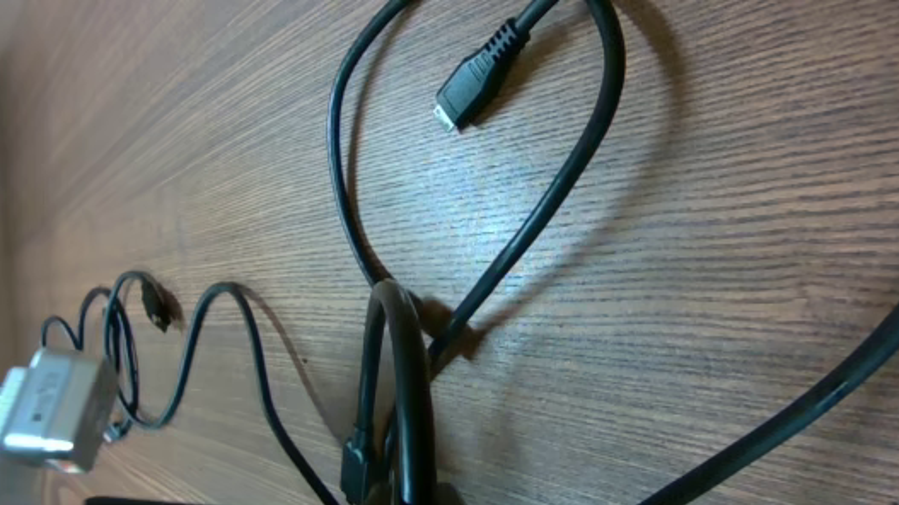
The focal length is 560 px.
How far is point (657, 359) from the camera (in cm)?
16.2
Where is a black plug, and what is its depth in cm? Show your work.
Location: (469, 87)
Opposite edges: (438, 119), (523, 34)
Size in the image = √((523 - 438)² + (119 - 34)²) = 120 px
True size ≈ 4.3 cm
Distance = focal length × true size / size in the image = 560 × 4.3 / 120 = 20.1 cm
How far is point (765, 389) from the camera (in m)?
0.143
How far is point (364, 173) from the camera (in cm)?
24.8
